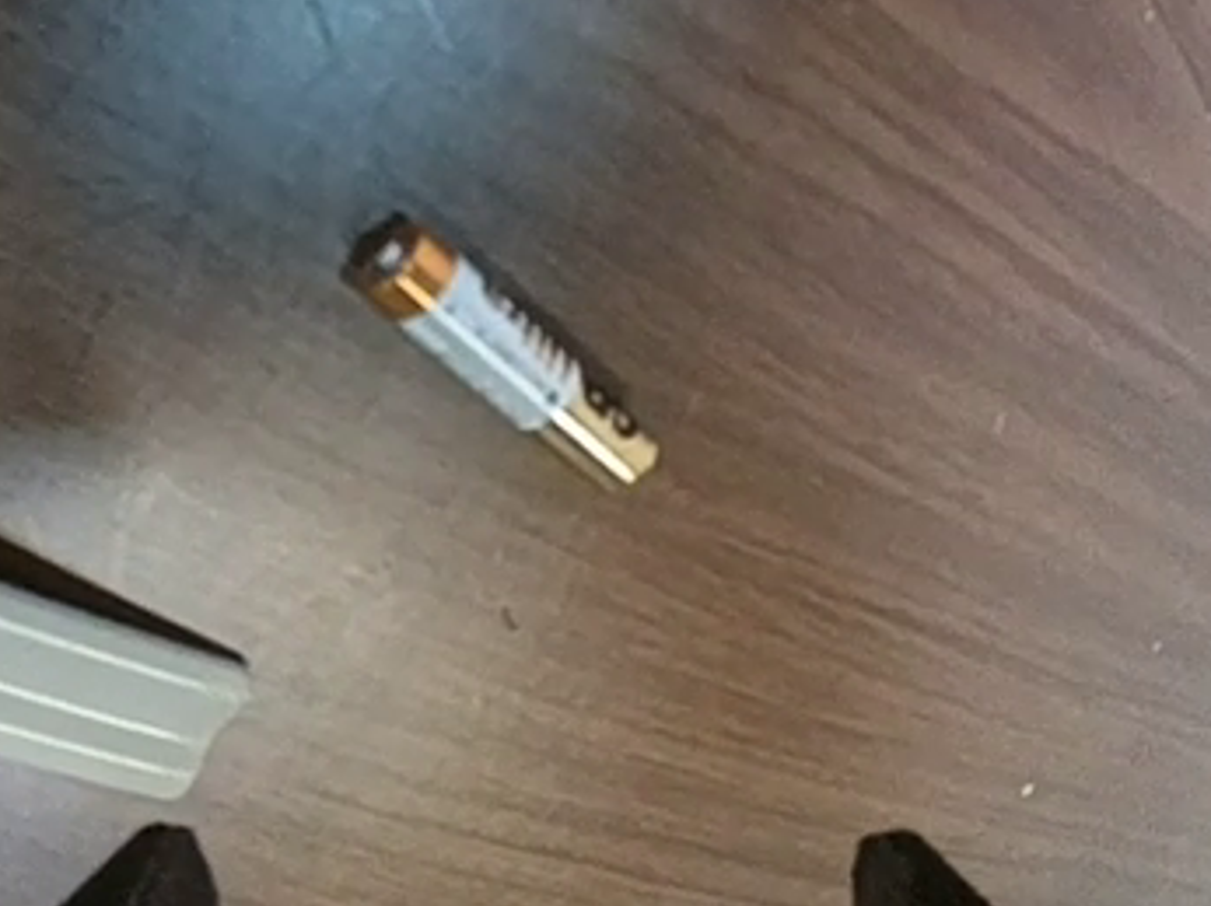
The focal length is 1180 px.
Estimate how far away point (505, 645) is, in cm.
15.7
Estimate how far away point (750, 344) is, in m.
0.16
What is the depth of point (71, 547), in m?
0.13
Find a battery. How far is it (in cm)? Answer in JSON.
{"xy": [411, 274], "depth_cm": 12.8}
